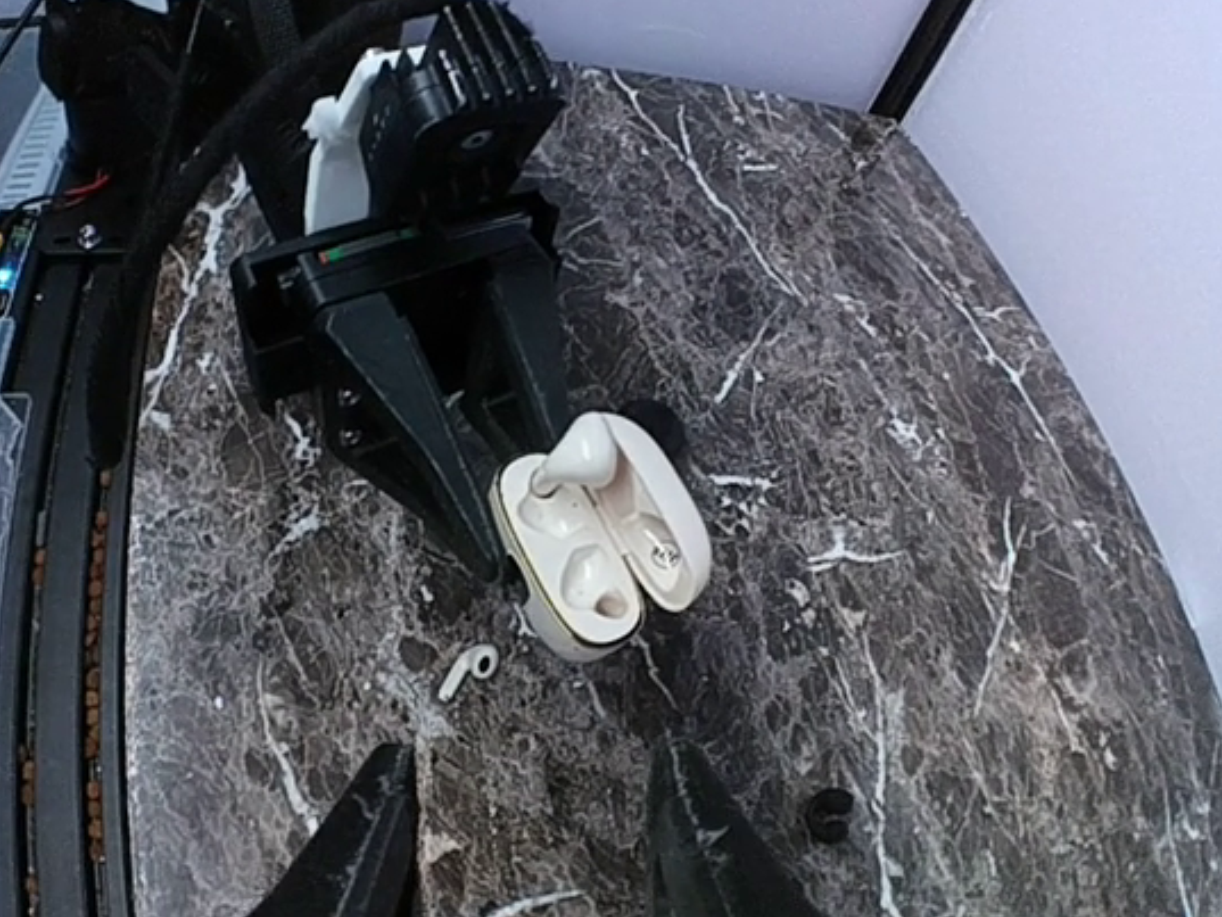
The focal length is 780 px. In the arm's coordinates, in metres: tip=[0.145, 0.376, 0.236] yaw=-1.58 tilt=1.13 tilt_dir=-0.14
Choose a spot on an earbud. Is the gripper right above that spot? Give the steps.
Earbud: pixel (585, 458)
Going straight down, the gripper lands at: (389, 857)
Gap right in the picture ≈ 0.023 m
Gap up in the picture ≈ 0.078 m
Picture right, in the arm's axes = (cos(yaw), sin(yaw)) = (cos(-1.58), sin(-1.58)) = (-0.009, -1.000)
Picture up, in the arm's axes = (-sin(yaw), cos(yaw)) = (1.000, -0.009)
Move = gap right * picture right + gap up * picture up = 0.023 * (-0.009, -1.000) + 0.078 * (1.000, -0.009) = (0.078, -0.024) m
New position = tip + move = (0.145, 0.376) + (0.078, -0.024) = (0.223, 0.352) m
Distance to move = sqrt(0.078^2 + (-0.024)^2) = 0.082 m
Lined up (within 0.02 m)? 0.082 >= 0.02, so no
